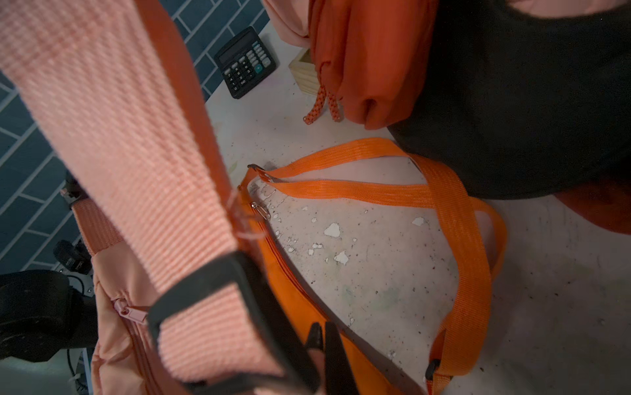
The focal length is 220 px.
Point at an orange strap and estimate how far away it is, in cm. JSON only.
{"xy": [456, 346], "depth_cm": 16.8}
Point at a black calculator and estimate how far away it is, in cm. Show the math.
Pixel: (244, 61)
Endpoints: (223, 76), (265, 47)
Size in the image = sqrt((265 - 223)**2 + (76 - 47)**2) = 51 px
True size ~ 11.8 cm
Distance from the camera = focal length * true size / size in the image = 220 * 11.8 / 51 = 50.9 cm
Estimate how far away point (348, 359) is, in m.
0.075
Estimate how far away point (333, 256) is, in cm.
27.1
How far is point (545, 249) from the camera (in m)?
0.197
